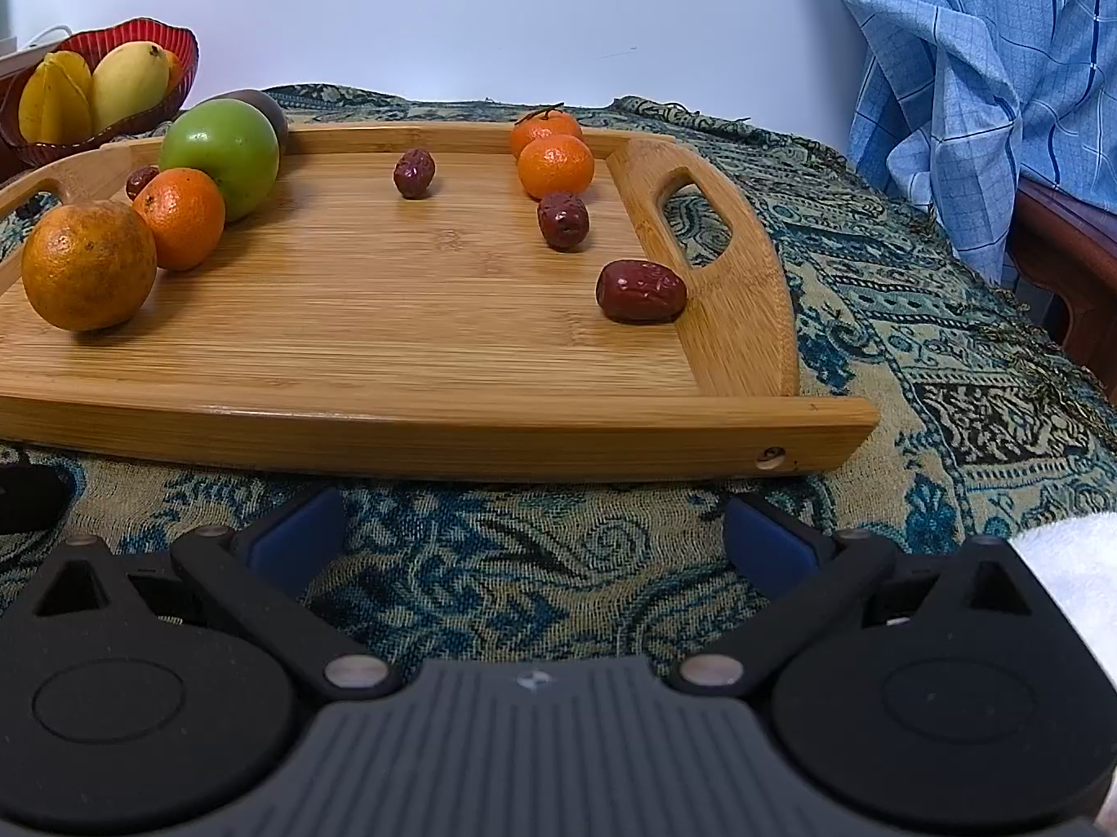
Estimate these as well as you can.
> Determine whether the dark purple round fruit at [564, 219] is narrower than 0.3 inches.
Nope.
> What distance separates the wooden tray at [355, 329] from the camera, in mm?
Somewhere near 194 millimeters.
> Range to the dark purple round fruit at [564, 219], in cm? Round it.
24 centimeters, roughly.
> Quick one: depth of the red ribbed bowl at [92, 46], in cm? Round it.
Approximately 47 centimeters.
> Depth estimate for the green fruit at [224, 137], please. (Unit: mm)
Around 224 millimeters.
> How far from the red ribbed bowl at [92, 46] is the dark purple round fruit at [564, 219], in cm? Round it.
My estimate is 62 centimeters.
